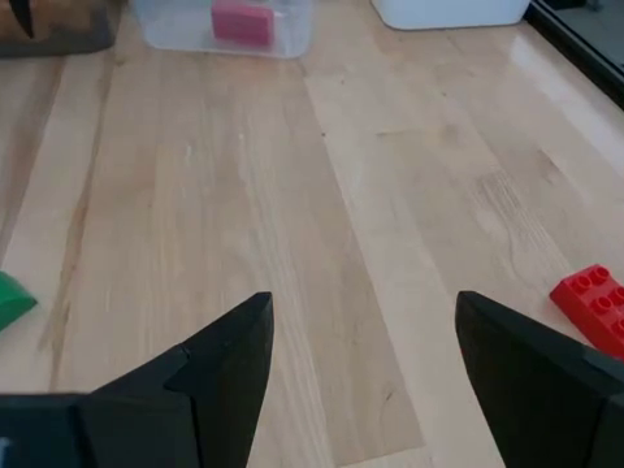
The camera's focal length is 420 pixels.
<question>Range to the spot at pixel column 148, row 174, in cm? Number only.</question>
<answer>31.8</answer>
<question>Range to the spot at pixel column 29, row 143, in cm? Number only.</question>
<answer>33.8</answer>
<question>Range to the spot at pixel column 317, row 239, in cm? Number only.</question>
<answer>28.3</answer>
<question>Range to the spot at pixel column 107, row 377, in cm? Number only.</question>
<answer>22.1</answer>
